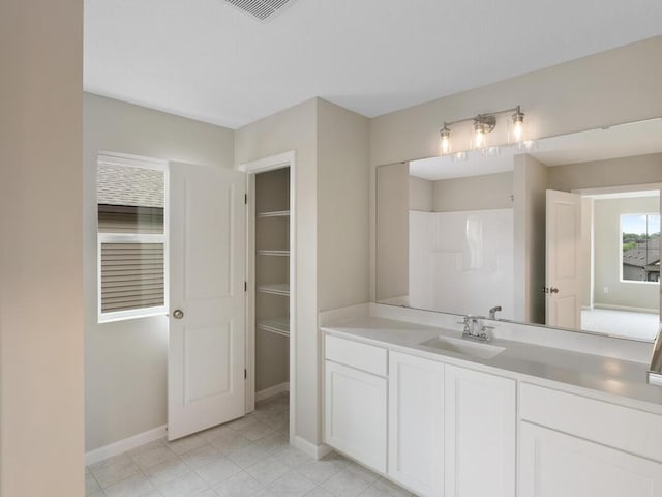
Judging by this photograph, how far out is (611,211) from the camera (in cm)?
197

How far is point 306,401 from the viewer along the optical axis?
2.65 m

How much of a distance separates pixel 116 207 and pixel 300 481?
88.4 inches

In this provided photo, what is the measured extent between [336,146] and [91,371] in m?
2.32

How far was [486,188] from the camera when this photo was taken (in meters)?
2.37

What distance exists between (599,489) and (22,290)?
2.09 m

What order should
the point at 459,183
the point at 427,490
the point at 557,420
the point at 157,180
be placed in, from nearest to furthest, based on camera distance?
the point at 557,420, the point at 427,490, the point at 459,183, the point at 157,180

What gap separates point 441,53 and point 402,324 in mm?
1718

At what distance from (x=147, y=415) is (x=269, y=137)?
2.33m

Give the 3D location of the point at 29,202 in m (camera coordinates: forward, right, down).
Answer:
(0.86, -0.70, -0.11)

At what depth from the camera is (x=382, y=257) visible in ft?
9.45

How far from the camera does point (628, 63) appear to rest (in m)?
1.85

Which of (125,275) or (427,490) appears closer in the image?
(427,490)

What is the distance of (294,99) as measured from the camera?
260cm

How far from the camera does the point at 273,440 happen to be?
2.78 m

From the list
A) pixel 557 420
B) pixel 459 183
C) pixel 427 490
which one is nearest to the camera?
pixel 557 420

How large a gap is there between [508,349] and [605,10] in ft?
5.46

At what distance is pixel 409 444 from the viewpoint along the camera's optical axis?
2100mm

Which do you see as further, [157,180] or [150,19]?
[157,180]

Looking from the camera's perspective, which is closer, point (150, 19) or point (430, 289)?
point (150, 19)

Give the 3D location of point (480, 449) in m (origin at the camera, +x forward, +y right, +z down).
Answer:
(1.81, 0.73, 0.98)

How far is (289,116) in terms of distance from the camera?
276 cm

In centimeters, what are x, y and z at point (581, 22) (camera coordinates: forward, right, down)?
(168, 114, -103)
